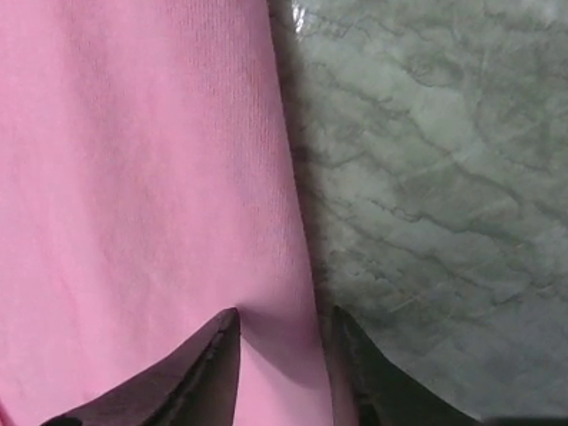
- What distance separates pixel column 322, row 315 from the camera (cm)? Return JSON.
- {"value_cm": 15.0}
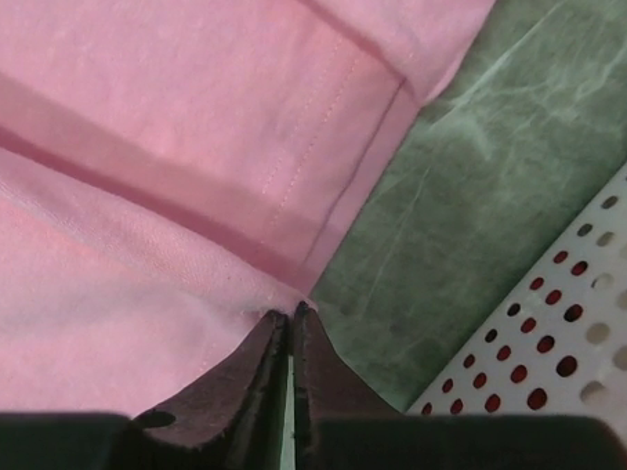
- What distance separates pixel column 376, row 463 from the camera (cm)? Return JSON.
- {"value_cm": 3.2}
